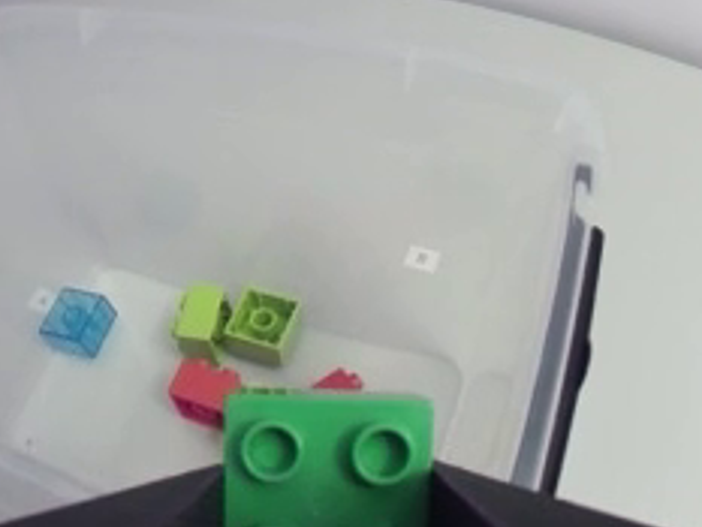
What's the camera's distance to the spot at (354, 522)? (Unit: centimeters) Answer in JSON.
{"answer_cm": 9.5}
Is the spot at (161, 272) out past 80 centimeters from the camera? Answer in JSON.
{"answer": false}
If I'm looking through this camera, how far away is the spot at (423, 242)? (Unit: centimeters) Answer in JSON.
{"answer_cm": 29.4}
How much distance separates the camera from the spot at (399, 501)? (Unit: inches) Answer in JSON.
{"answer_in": 3.8}
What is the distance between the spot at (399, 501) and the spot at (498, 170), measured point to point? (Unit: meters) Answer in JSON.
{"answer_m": 0.177}
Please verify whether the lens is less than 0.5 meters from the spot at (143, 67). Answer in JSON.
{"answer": true}
